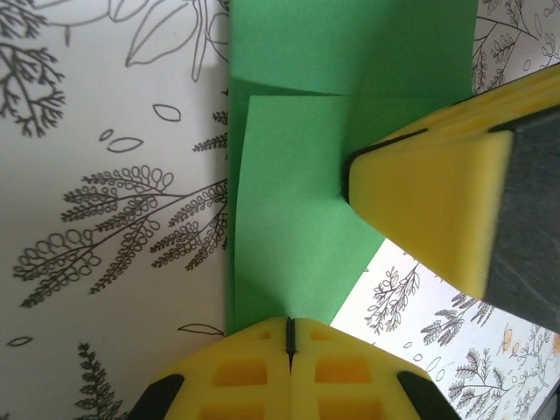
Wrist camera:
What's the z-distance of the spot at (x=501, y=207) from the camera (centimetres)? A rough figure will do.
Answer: 6
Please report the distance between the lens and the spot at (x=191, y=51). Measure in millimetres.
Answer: 67
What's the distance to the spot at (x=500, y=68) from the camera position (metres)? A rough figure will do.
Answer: 0.14
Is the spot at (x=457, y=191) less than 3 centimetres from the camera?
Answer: no
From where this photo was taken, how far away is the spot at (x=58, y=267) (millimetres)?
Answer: 61
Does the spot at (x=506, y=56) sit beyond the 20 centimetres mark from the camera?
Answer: no
